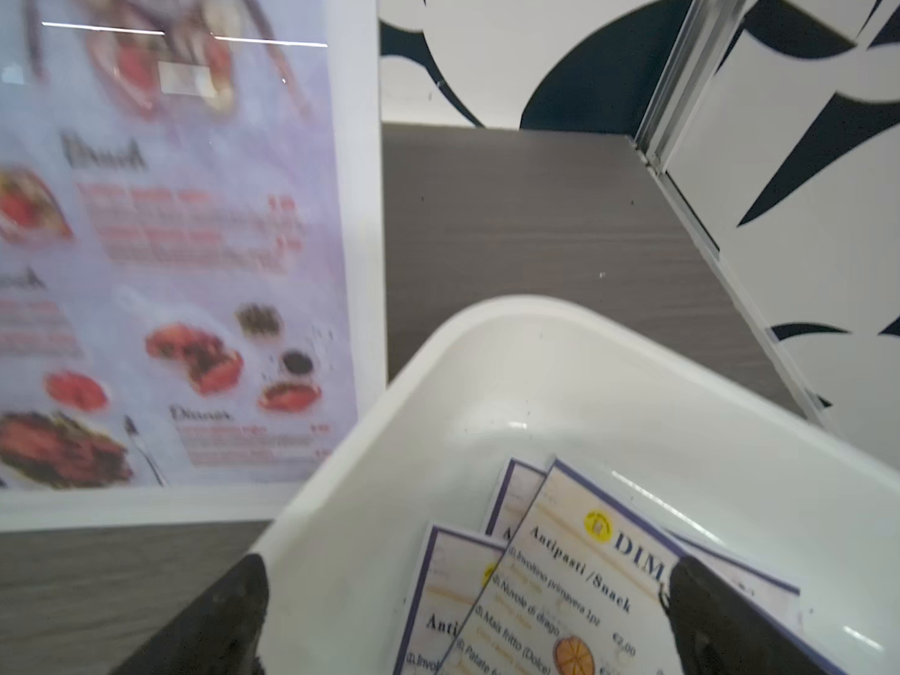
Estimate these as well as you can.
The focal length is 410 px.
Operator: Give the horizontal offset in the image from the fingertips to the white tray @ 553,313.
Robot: That's 1.1 inches right.
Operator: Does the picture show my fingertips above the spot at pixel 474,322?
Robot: No.
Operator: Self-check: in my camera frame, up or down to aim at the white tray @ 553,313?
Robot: In the picture, up.
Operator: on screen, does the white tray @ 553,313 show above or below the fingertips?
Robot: In the photo, the white tray @ 553,313 is above the fingertips.
